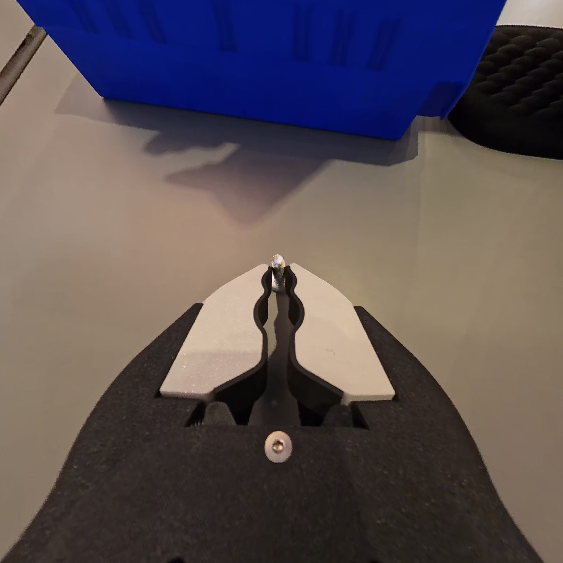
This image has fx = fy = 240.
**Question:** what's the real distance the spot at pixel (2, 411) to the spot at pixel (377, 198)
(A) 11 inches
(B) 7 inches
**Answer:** A

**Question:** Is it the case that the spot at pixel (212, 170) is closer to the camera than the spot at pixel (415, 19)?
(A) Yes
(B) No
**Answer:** B

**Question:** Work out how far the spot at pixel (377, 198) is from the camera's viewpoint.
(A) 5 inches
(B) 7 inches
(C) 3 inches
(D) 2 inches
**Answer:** B

